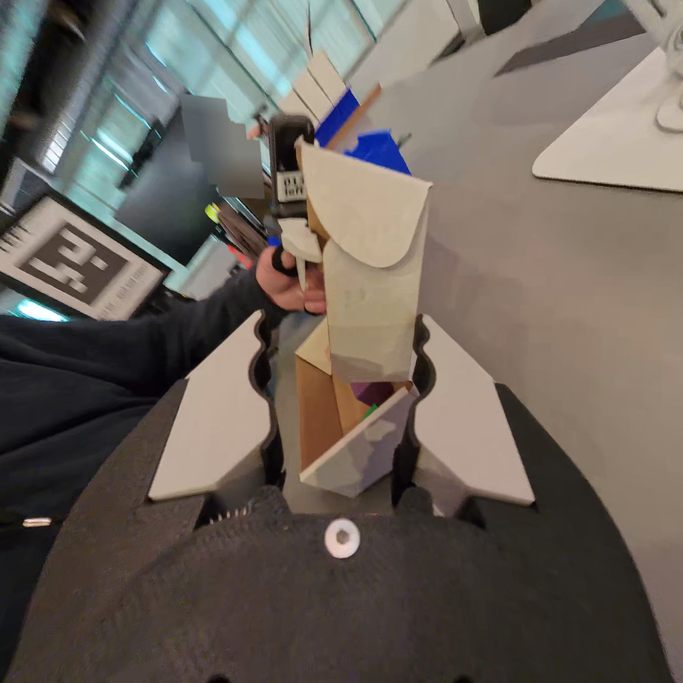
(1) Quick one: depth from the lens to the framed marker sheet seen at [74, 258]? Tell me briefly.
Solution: Maybe 70.9 cm.
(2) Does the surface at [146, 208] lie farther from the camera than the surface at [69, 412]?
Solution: yes
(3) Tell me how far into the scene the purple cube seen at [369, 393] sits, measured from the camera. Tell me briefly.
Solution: Roughly 22.7 cm from the viewpoint.
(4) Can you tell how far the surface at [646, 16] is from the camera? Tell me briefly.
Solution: About 21.3 cm.
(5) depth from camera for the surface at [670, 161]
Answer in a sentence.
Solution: It's about 19.1 cm away.
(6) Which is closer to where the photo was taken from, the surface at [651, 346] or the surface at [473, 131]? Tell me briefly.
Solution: The surface at [651, 346], I think.
